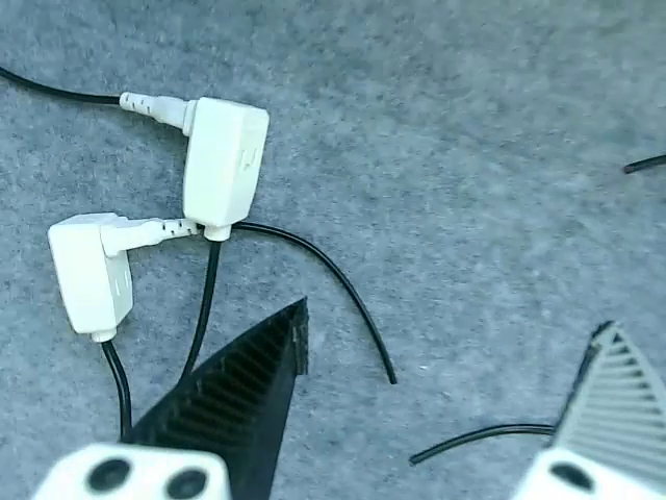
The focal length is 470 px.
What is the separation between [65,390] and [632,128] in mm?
288

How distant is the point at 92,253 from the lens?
0.636ft

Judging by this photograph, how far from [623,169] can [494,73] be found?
6.6cm

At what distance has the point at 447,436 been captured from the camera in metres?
0.23

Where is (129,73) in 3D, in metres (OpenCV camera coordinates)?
(-0.086, -0.075, 0.199)

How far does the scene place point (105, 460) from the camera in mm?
73

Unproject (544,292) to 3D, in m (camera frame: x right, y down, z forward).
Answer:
(0.094, 0.018, 0.209)

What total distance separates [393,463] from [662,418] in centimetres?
17.6

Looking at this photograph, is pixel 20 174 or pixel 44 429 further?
pixel 44 429

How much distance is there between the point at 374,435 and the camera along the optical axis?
0.770ft

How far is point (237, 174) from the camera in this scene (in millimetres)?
181

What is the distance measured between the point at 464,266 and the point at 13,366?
0.23 m

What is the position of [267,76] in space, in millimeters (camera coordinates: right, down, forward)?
(-27, -72, 195)

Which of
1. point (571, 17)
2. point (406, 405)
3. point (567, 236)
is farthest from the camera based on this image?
point (406, 405)

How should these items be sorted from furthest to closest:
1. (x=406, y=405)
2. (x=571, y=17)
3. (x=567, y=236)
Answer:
(x=406, y=405) → (x=567, y=236) → (x=571, y=17)

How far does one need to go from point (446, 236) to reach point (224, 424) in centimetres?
14.3

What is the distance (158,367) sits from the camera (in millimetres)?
234

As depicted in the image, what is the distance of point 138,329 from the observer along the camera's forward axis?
23.0cm

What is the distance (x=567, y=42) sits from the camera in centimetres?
18.4

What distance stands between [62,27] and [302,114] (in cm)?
10.6

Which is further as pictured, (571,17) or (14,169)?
(14,169)

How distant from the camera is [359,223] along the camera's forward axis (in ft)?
0.68
